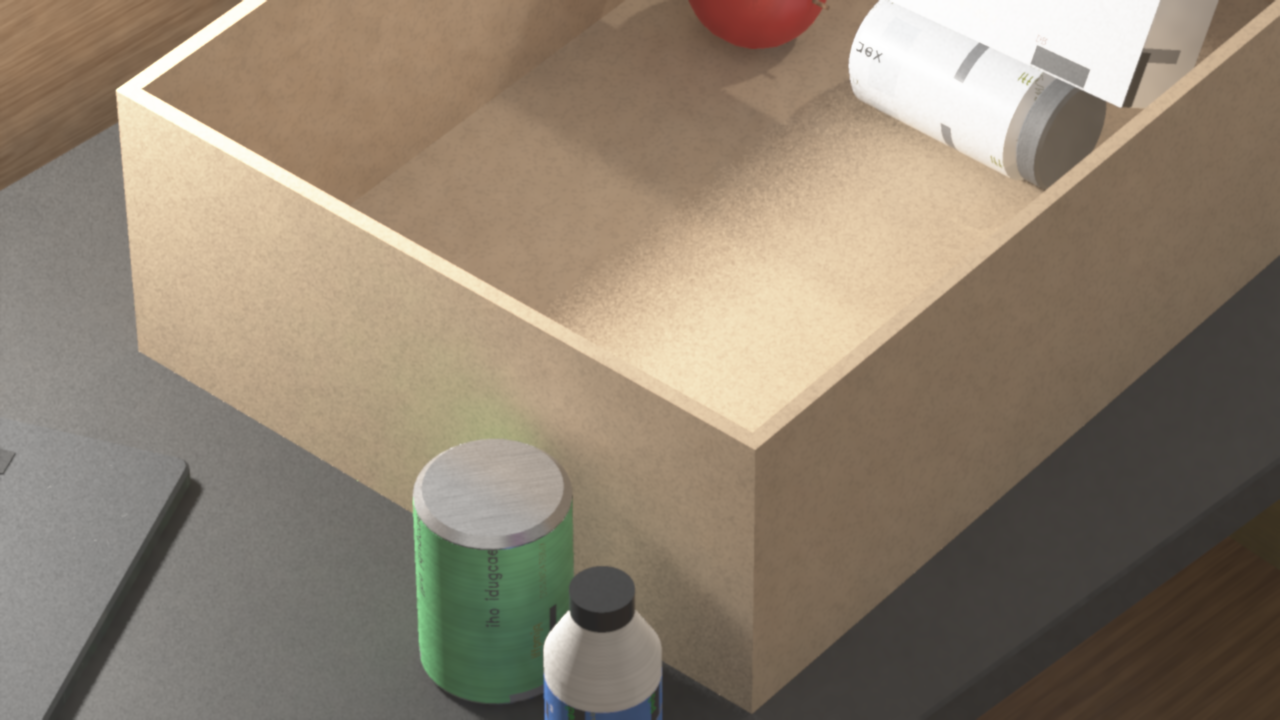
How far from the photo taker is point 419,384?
2714 millimetres

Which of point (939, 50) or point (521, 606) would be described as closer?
point (521, 606)

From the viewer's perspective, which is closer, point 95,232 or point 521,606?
point 521,606

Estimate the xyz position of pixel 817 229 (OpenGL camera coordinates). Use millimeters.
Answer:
(92, 67, -2930)

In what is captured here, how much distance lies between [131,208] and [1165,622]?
999 mm

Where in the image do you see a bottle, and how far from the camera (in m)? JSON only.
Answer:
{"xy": [602, 654], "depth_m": 2.556}

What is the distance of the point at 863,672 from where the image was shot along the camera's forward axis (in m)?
2.695

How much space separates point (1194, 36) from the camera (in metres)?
2.839

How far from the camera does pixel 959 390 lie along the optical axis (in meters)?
2.697

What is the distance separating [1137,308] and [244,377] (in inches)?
17.48

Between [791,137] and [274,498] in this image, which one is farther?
[791,137]

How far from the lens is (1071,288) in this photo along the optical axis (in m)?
2.743

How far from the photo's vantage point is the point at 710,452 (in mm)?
2585

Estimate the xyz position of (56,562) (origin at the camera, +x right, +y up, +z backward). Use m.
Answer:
(-0.281, -0.098, -2.736)

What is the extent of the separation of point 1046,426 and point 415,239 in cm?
35.6

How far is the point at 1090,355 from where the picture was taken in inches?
109.97

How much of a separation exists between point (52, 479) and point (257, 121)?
0.213 m

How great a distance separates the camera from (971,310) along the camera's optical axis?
2670 millimetres

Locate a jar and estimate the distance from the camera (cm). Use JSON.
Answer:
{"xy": [973, 96], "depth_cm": 292.4}
